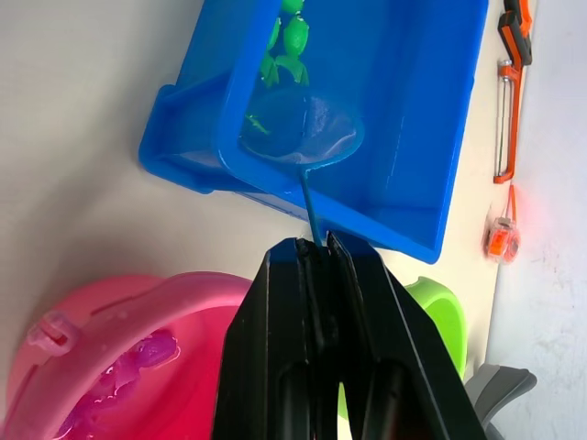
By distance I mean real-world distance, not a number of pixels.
The vector from the spot at <98, 27> to the spot at <492, 120> has a length of 0.56 meters.
The vector from the spot at <67, 106> to the spot at <17, 87> has a length of 0.02 meters.
The vector from the spot at <507, 104> to the spot at <525, 148> has a length of 0.11 meters.
From the viewpoint of this photo, the spot at <507, 104> is 0.57 meters away.
The spot at <492, 120> appears at a camera distance of 0.56 meters.
The spot at <568, 261> lies at roughly 0.58 meters from the camera.
Of the spot at <67, 106> and the spot at <525, 148>, the lower depth value goes to the spot at <67, 106>.
The distance from the camera to the spot at <98, 27> is 0.17 meters.
